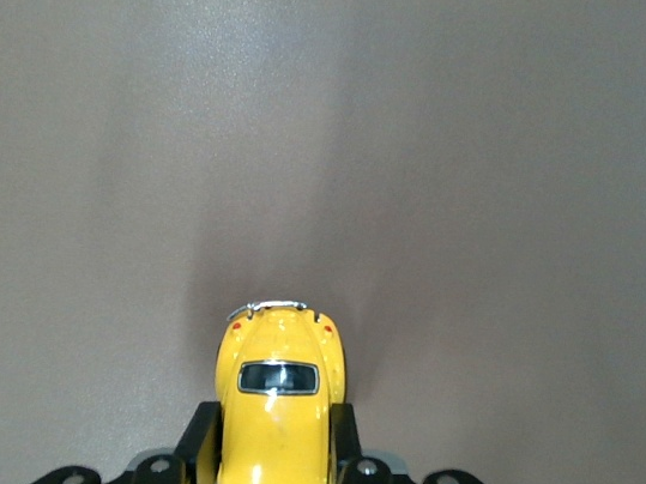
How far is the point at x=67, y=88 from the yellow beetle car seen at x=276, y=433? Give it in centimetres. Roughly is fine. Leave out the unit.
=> 14
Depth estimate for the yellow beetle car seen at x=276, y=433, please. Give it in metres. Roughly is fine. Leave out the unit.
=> 0.14
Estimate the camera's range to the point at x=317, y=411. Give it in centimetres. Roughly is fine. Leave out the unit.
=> 15
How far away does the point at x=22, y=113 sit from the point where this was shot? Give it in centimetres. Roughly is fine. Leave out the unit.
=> 17
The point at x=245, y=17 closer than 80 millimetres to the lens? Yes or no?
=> no
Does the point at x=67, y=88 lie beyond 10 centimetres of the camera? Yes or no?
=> yes
